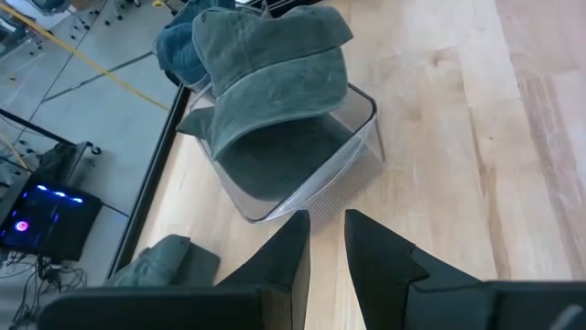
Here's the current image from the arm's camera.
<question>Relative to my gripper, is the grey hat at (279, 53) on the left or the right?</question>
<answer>Left</answer>
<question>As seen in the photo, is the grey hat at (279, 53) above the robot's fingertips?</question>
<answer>Yep</answer>
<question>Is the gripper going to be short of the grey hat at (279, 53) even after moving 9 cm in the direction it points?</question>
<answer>Yep</answer>
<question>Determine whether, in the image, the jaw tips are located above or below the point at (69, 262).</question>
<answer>Above</answer>
